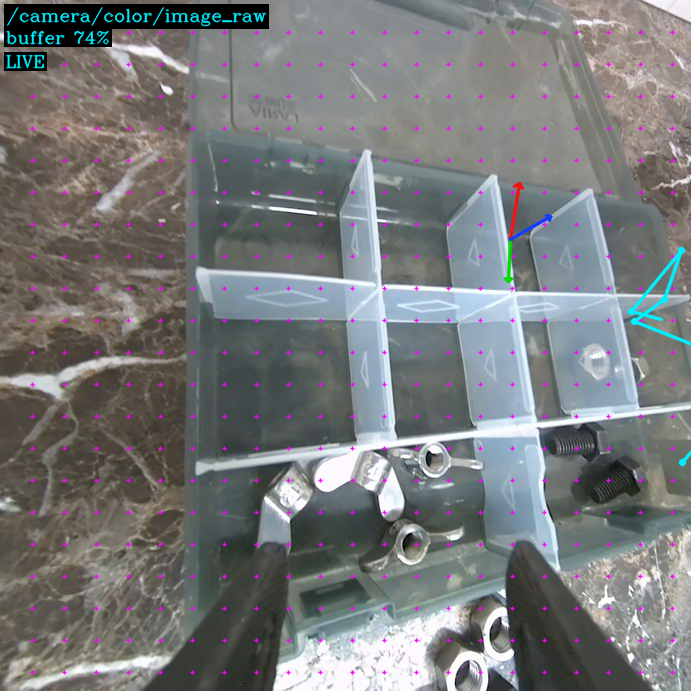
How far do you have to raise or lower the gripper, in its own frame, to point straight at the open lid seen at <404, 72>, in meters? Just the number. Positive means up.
0.126
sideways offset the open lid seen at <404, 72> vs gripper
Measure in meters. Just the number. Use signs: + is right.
0.010
